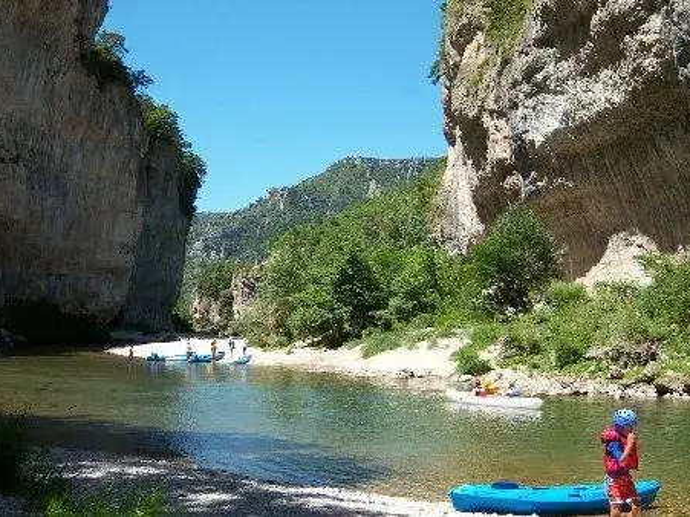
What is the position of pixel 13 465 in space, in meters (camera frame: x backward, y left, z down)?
(-8.85, 3.51, 2.19)

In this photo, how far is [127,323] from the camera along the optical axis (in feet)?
232

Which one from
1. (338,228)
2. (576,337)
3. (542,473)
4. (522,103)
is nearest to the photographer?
(542,473)

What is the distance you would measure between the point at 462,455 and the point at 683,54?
63.4ft

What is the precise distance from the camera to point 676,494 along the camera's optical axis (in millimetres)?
12015

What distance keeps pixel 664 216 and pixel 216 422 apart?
2070cm

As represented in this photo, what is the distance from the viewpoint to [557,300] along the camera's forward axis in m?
33.6

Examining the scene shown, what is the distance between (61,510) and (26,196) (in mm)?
41156

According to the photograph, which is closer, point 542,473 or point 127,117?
point 542,473

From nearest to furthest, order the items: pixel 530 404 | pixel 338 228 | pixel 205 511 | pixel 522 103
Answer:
pixel 205 511
pixel 530 404
pixel 522 103
pixel 338 228

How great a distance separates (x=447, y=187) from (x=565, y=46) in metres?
22.2

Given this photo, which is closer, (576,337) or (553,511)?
(553,511)

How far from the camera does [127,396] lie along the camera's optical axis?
78.7 feet

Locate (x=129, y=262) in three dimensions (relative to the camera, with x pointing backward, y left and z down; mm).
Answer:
(-58001, 14974, 267)

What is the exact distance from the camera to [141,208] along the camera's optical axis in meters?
58.9

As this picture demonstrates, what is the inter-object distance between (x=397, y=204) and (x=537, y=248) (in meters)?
37.1

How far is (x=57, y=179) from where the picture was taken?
47.6 meters

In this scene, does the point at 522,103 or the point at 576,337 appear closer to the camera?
the point at 576,337

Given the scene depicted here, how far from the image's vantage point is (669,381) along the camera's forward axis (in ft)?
76.9

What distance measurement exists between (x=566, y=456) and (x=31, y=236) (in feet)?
127

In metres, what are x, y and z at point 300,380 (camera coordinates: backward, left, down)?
(-31.47, 1.67, 4.59)

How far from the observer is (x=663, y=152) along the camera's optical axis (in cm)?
3132

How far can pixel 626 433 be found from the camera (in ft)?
29.1
